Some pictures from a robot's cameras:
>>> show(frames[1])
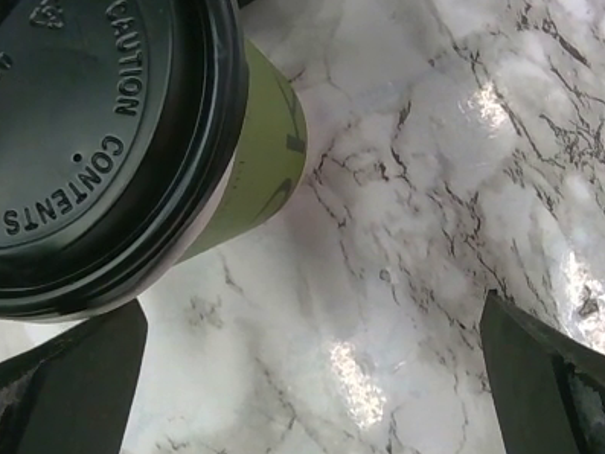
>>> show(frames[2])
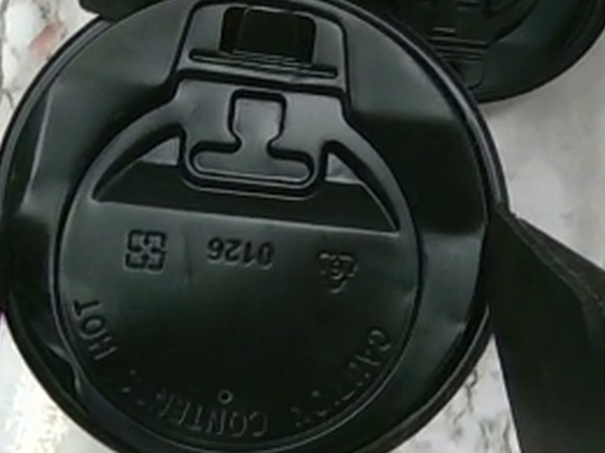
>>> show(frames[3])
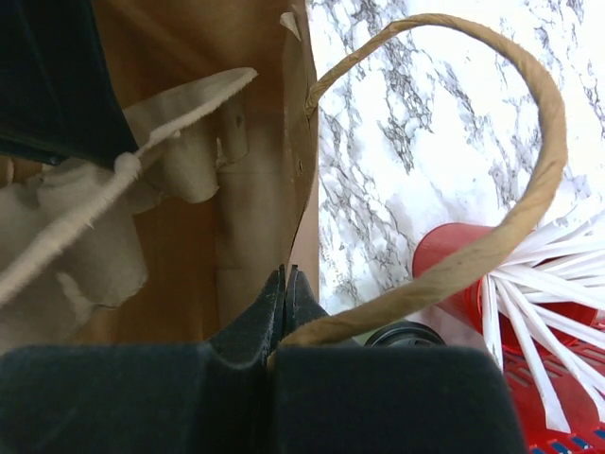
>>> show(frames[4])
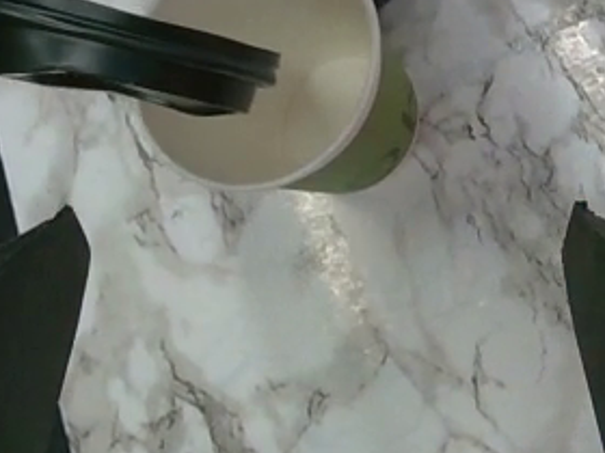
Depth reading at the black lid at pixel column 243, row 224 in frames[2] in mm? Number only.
145

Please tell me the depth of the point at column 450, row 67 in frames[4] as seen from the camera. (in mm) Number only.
362

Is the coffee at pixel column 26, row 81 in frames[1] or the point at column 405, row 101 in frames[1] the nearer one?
coffee at pixel column 26, row 81 in frames[1]

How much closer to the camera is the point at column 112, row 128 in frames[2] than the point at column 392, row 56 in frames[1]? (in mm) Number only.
68

